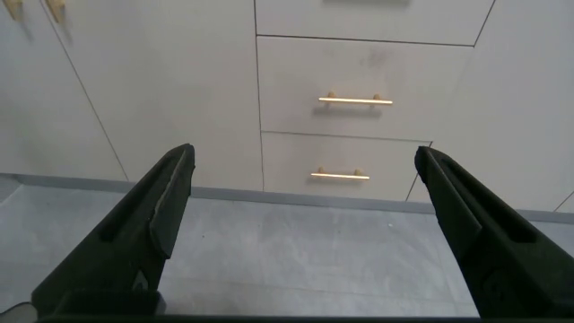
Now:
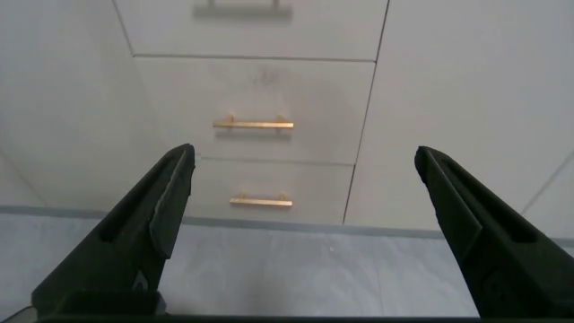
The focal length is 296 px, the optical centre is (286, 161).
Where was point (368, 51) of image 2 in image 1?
[468, 37]
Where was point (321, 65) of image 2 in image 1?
[426, 48]
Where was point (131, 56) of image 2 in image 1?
[255, 35]
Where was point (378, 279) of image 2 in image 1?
[436, 251]
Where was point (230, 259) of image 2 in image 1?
[298, 233]
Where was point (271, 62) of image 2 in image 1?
[382, 45]
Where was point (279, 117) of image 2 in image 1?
[376, 96]
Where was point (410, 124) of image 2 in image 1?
[490, 103]
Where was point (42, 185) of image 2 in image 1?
[128, 160]
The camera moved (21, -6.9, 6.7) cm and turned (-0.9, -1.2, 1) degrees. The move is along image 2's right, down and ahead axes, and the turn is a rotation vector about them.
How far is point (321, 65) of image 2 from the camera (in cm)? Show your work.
Match in image 1: (426, 48)
Lens distortion: small
With the camera's turn undone = (426, 48) rotated by (0.9, 1.2, -1) degrees = (432, 39)
Parallax in x = 432 - 321 = 111 px
Pixels from centre = 432 - 286 = 146 px
Depth = (focal length * move right - pixels from centre * move ahead) / parallax = (296 * 21 - 146 * 6.7) / 111 = (6216 - 978.2) / 111 = 5237.8 / 111 = 47.2 cm
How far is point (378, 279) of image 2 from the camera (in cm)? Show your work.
Match in image 1: (436, 251)
Lens distortion: small
With the camera's turn undone = (436, 251) rotated by (0.9, 1.2, -1) degrees = (445, 244)
Parallax in x = 445 - 378 = 67 px
Pixels from centre = 445 - 286 = 159 px
Depth = (focal length * move right - pixels from centre * move ahead) / parallax = (296 * 21 - 159 * 6.7) / 67 = (6216 - 1065.3) / 67 = 5150.7 / 67 = 76.9 cm
